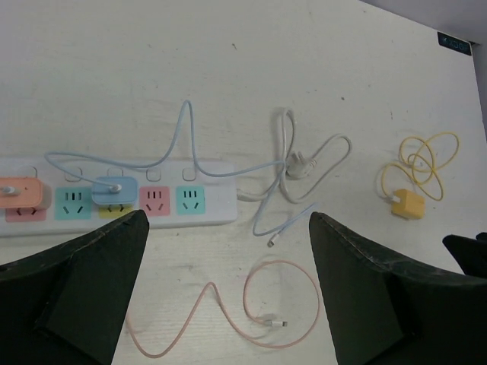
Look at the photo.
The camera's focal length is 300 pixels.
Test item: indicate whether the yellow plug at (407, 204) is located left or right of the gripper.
right

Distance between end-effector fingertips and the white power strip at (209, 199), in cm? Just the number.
21.8

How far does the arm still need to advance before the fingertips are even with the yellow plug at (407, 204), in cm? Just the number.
20.6

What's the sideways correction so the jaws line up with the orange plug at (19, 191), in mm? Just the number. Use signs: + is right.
-187

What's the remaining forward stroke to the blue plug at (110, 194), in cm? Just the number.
9.3

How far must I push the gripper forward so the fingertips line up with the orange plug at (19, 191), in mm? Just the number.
77

